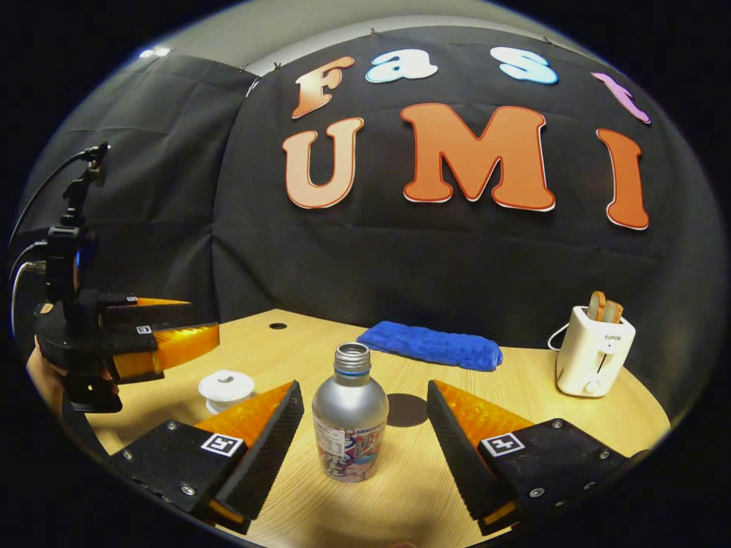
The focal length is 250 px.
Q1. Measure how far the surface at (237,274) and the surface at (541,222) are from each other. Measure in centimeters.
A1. roughly 83.9 centimeters

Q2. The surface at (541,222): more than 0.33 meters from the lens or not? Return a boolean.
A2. true

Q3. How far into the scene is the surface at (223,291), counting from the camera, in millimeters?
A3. roughly 710 millimeters

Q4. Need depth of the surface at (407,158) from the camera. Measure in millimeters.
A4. roughly 530 millimeters

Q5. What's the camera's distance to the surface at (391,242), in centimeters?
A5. roughly 59.8 centimeters

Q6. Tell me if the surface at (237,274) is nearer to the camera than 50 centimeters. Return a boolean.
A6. false

